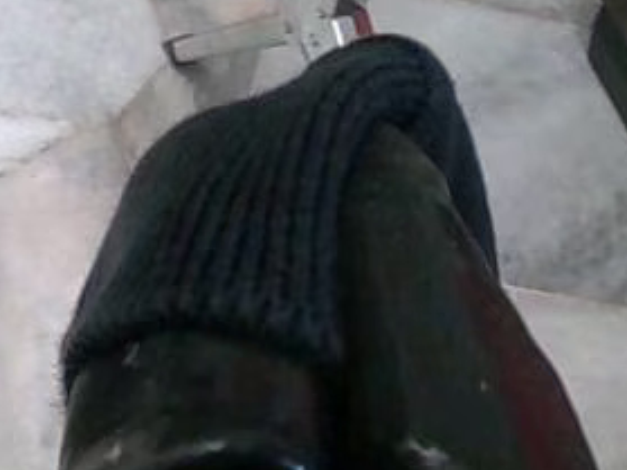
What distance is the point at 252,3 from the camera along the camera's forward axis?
0.834 metres

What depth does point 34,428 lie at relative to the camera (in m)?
0.664

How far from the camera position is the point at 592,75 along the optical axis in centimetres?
83.7

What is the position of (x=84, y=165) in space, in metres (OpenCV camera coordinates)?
(-0.193, -0.058, 0.757)

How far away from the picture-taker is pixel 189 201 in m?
0.066

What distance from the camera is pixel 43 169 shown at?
29.64 inches

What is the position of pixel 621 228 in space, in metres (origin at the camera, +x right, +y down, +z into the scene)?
(0.258, -0.005, 0.779)

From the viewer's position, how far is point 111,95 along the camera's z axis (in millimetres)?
785

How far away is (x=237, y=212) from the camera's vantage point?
6.5cm

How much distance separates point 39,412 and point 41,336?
60mm

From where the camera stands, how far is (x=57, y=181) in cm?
74.9

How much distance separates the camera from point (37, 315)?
70.0 centimetres

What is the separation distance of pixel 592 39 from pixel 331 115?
80.5 cm

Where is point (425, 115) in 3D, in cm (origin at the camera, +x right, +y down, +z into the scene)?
(1.1, -1.1, 8.8)
